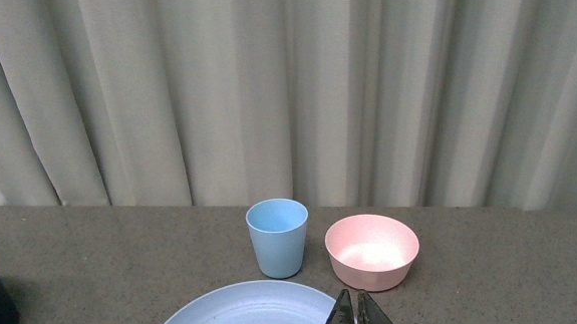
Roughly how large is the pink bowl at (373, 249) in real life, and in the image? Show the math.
True size: about 11.2 cm
Edge pixels: (329, 253), (416, 253)
Size in pixels = 416 - 329 = 87 px
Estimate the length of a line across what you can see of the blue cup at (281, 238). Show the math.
True size: about 6.6 cm
Edge pixels: (251, 238), (305, 238)
Size in pixels = 305 - 251 = 54 px
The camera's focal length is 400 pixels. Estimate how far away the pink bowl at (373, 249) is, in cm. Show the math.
Depth = focal length * true size / size in pixels = 400 * 11.2 / 87 = 51.5 cm
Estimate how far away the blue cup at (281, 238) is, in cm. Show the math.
Depth = focal length * true size / size in pixels = 400 * 6.6 / 54 = 48.9 cm
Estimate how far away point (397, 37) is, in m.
0.560
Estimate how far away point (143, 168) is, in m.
0.633
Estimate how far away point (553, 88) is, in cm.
57.4
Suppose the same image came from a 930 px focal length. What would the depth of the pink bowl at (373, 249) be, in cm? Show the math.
Depth = focal length * true size / size in pixels = 930 * 11.2 / 87 = 119.7 cm
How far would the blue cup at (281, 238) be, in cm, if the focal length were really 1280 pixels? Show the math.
Depth = focal length * true size / size in pixels = 1280 * 6.6 / 54 = 156.4 cm
